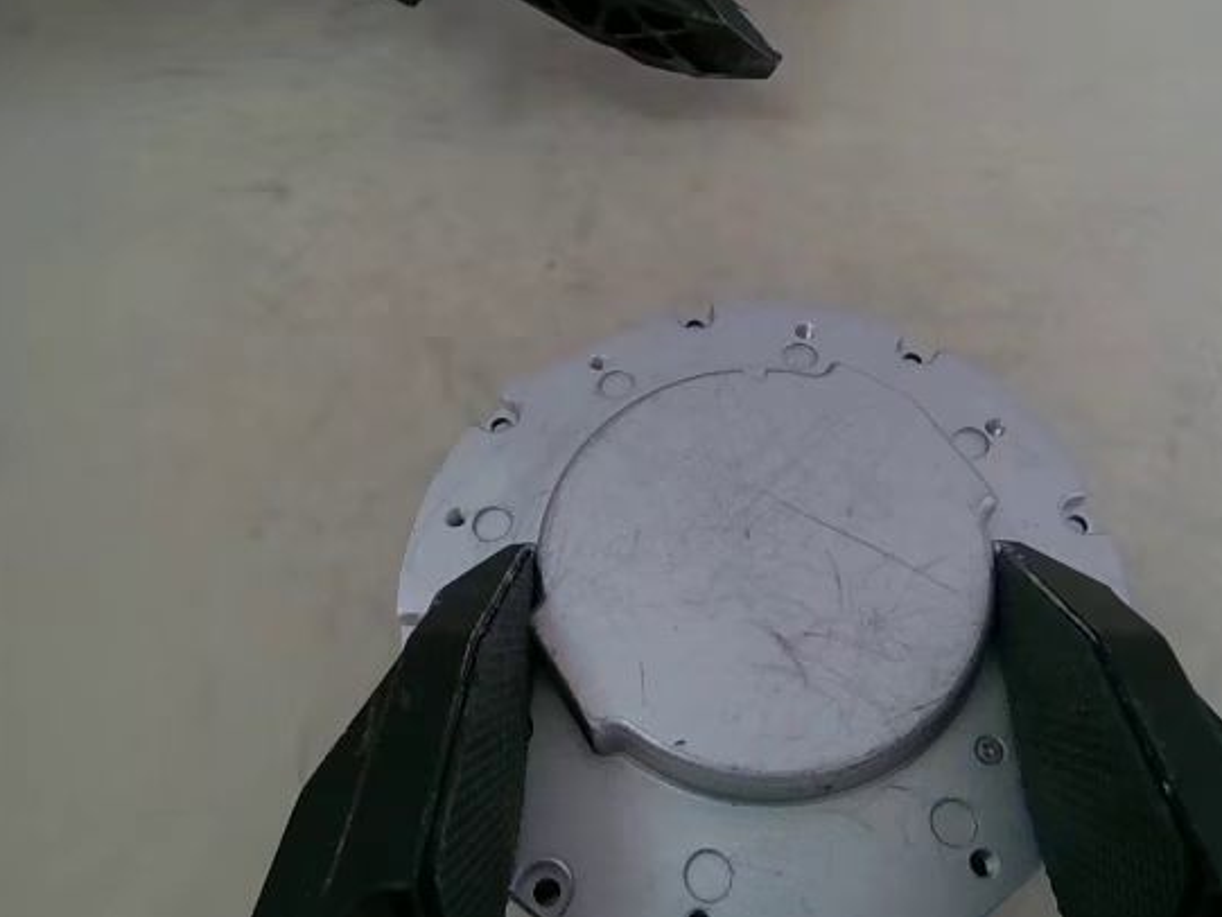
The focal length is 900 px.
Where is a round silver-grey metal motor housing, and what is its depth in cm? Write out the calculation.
Location: (764, 495)
Endpoints: (409, 543), (1008, 724)
Span in the image = √((1008 − 409)² + (724 − 543)²) = 626 px
Actual span ≈ 7.2 cm
Depth = focal length × actual span ÷ span in the image = 900 × 7.2 ÷ 626 = 10.4 cm
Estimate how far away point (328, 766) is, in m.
0.07
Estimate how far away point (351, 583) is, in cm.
14.7
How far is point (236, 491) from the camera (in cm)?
15.7
